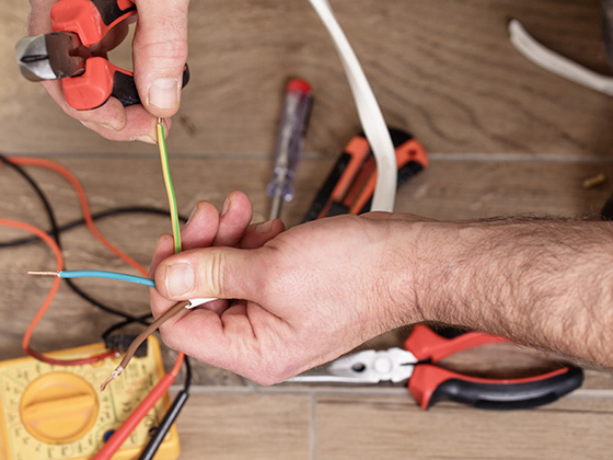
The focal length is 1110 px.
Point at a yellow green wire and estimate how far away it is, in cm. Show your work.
Location: (169, 186)
Endpoints: (158, 118), (178, 252)
Apparent size = sqrt((178 - 158)^2 + (252 - 118)^2) = 135 px
Actual size: about 6.5 cm
Depth = focal length * actual size / apparent size = 1110 * 6.5 / 135 = 53.4 cm
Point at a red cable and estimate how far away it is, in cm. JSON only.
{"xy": [55, 285], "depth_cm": 66.4}
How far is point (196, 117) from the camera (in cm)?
71.8
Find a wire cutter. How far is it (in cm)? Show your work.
Location: (446, 379)
Endpoints: (290, 379), (579, 386)
Apparent size = sqrt((579 - 290)^2 + (386 - 379)^2) = 289 px
Actual size: about 16.9 cm
Depth = focal length * actual size / apparent size = 1110 * 16.9 / 289 = 64.9 cm
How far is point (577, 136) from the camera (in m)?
0.71
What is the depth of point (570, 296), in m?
0.50
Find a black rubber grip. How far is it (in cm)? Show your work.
Location: (509, 391)
Endpoints: (428, 401), (581, 383)
Apparent size = sqrt((581 - 428)^2 + (401 - 383)^2) = 154 px
Actual size: about 9.0 cm
Depth = focal length * actual size / apparent size = 1110 * 9.0 / 154 = 64.9 cm
